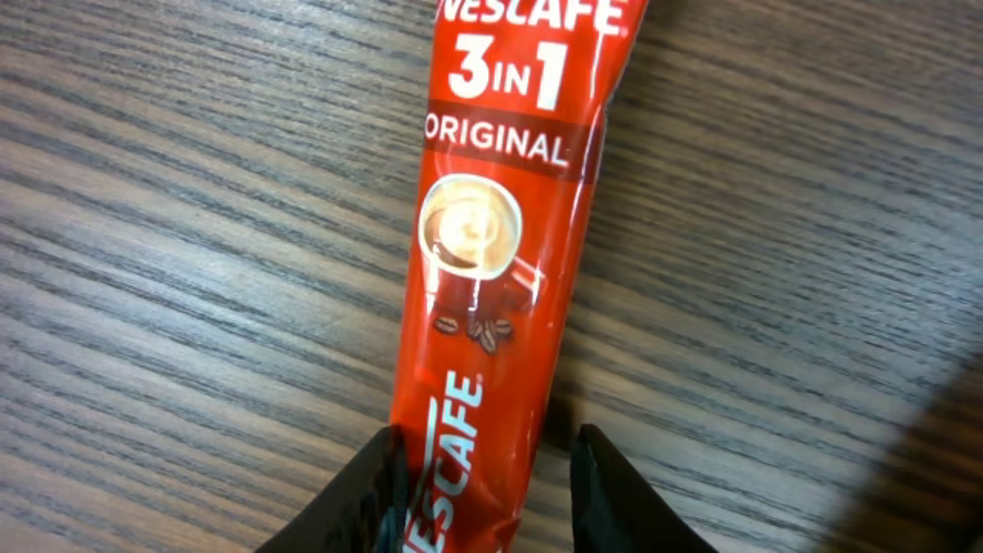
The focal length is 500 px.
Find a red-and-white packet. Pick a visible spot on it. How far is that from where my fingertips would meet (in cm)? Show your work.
Where the fingertips would meet: at (487, 454), depth ≈ 9.5 cm
Red-and-white packet: at (530, 54), depth ≈ 6.7 cm
Forward = object depth − fingertip depth = 6.7 − 9.5 = -2.8 cm
Right of the fingertips ≈ 0.6 cm
Down from the fingertips ≈ -6.4 cm
Straight-line distance = √(forward² + right² + down²) = √((-2.8)² + 0.6² + (-6.4)²) = 7.0 cm
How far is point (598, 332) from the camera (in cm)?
9.4
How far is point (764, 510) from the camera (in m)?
0.103
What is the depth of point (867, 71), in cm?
7.6
